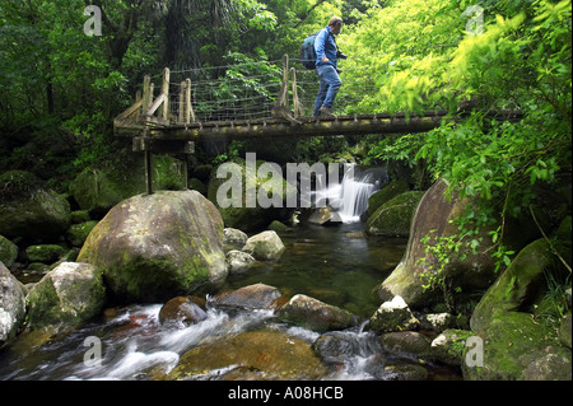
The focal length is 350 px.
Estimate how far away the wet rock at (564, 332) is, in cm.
253.3
